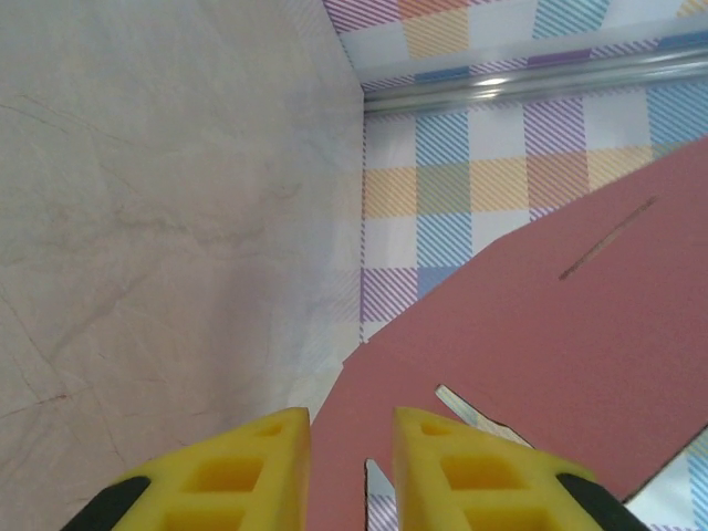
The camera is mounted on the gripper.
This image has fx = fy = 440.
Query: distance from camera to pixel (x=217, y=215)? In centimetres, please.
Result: 28.9
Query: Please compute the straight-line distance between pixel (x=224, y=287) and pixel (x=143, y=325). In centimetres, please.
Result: 7.8
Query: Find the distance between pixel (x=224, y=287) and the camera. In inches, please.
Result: 11.6
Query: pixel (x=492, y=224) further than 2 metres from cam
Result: No.
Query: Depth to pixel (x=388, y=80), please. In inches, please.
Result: 28.4
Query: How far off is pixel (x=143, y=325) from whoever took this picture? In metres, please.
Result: 0.220
